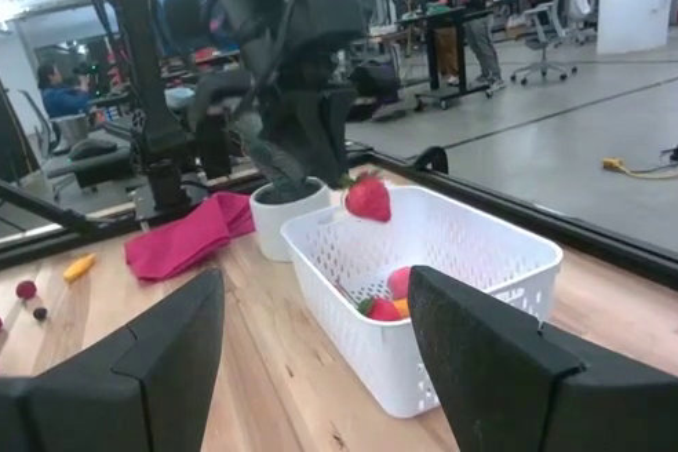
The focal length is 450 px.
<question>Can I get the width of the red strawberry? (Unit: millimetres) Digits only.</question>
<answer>31</answer>
